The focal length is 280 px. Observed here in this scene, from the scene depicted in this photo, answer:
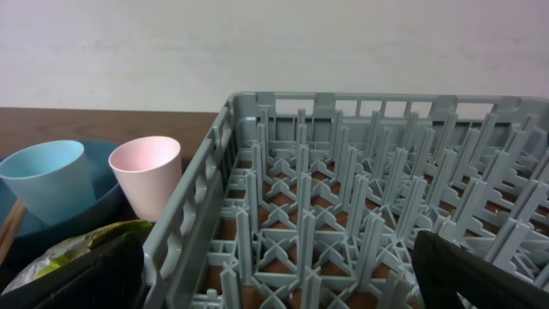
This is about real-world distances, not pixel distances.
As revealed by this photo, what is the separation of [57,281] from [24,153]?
328 mm

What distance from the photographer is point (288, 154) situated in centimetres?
43.4

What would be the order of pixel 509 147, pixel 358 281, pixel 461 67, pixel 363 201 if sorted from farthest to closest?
1. pixel 461 67
2. pixel 509 147
3. pixel 363 201
4. pixel 358 281

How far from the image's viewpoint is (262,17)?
1.708 ft

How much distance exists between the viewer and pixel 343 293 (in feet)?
0.77

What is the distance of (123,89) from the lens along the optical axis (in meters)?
0.62

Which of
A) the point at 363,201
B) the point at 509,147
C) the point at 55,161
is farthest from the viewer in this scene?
the point at 509,147

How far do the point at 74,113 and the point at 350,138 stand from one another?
0.60m

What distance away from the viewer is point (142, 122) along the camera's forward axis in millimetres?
586

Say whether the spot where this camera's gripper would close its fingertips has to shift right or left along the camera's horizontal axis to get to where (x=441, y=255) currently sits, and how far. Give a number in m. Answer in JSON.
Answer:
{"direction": "right", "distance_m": 0.049}

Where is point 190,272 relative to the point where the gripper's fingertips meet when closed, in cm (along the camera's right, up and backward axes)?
(-6.9, -6.7, -14.1)

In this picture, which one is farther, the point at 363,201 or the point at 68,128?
the point at 68,128

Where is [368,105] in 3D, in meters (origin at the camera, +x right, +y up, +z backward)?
(0.202, 0.101, -0.583)

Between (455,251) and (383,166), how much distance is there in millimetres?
319

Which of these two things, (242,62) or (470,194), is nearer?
(470,194)

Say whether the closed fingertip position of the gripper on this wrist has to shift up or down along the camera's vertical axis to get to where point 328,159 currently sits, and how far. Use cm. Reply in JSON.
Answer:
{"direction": "up", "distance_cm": 2.5}

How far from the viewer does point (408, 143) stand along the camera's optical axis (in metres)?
0.41

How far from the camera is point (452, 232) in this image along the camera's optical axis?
0.27m

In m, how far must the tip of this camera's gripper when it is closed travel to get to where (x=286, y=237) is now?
0.21

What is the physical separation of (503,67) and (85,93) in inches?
34.48

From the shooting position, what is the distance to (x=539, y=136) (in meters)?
0.40

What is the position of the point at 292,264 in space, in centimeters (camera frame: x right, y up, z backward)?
(1.9, -10.7, -26.7)

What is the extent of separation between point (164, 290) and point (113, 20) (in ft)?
1.84

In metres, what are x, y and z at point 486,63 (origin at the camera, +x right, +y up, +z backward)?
(0.406, 0.170, -0.520)

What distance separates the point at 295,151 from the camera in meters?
0.44

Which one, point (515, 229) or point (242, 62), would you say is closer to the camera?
point (515, 229)

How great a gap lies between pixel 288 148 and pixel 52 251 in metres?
0.31
